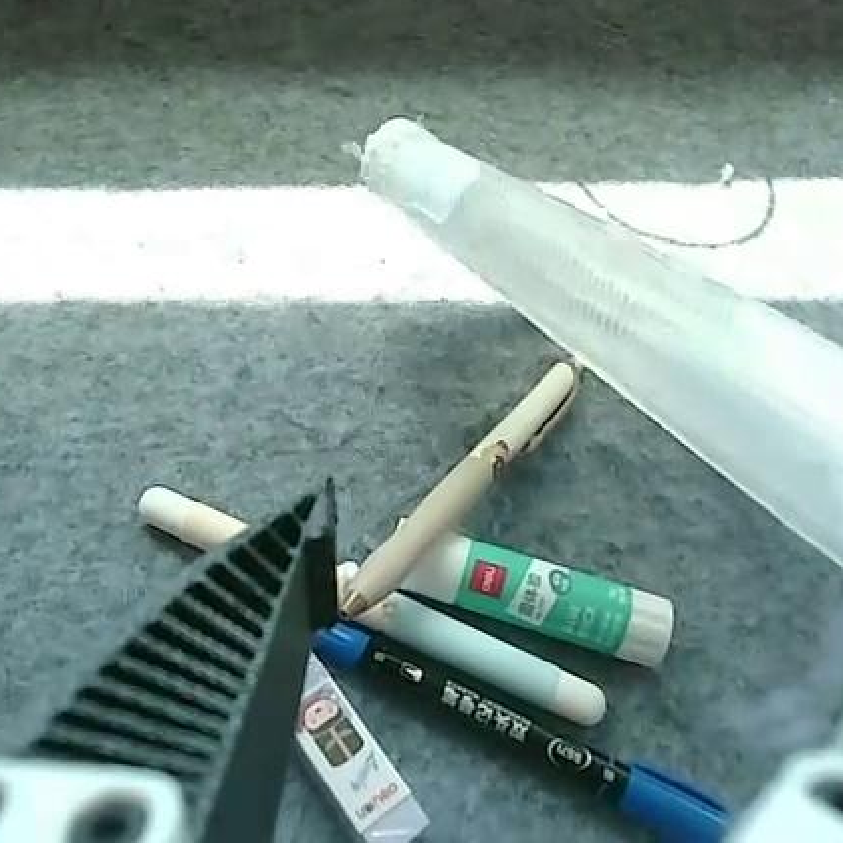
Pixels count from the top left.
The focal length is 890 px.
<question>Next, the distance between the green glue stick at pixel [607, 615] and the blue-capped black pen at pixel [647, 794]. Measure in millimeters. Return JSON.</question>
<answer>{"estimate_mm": 44}</answer>
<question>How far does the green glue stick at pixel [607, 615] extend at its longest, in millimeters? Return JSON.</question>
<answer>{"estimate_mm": 70}</answer>
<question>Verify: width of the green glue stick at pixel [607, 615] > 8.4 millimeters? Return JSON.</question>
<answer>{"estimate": true}</answer>
